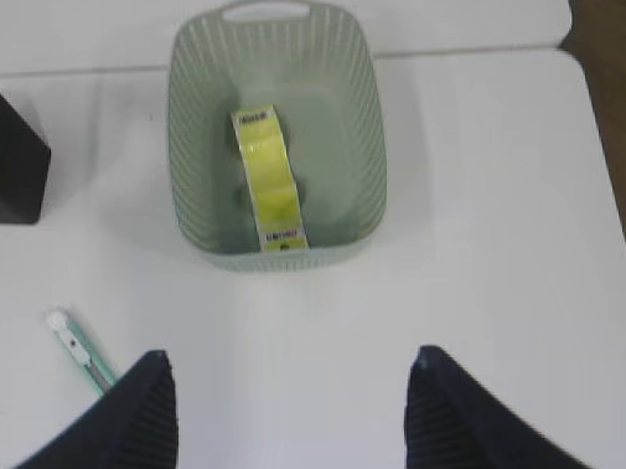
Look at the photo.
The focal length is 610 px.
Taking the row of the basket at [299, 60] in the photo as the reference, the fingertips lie below it.
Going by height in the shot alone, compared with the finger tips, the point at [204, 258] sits higher.
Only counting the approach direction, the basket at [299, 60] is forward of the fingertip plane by 44.5 centimeters.
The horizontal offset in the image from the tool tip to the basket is 2.0 centimeters to the right.
